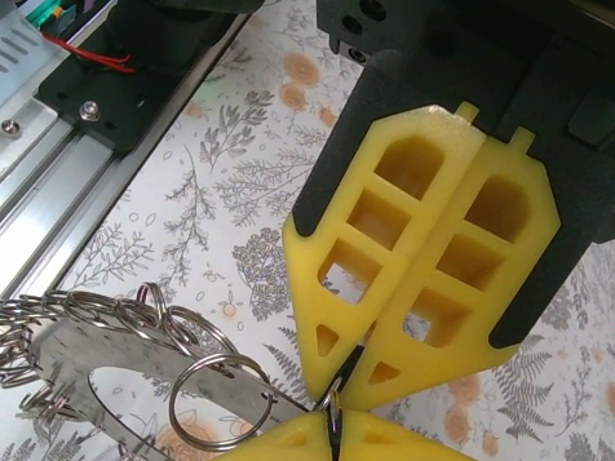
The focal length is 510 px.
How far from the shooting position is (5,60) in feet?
1.15

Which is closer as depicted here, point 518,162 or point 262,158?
point 518,162

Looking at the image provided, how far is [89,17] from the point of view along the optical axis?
403mm

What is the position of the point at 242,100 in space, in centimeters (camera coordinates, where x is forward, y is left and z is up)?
(44.3, 5.6, 11.3)

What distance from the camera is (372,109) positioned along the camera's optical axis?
0.306 feet

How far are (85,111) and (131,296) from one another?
13.1cm

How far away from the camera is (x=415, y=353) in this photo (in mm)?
96

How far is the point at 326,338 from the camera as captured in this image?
0.10 metres

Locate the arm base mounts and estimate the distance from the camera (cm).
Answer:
(155, 54), 37.9 cm

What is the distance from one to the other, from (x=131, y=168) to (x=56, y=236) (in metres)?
0.07

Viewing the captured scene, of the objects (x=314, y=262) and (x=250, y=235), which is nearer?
(x=314, y=262)

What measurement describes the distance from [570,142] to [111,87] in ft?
1.16

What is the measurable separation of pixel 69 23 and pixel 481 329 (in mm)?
407

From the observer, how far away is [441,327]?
10.1 centimetres

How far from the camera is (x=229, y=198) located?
39.4 centimetres

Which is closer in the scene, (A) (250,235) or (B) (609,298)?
(A) (250,235)

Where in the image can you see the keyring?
(65, 354)

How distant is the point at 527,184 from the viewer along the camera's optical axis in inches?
3.50

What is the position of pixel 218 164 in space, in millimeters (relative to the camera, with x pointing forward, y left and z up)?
(402, 69, 52)
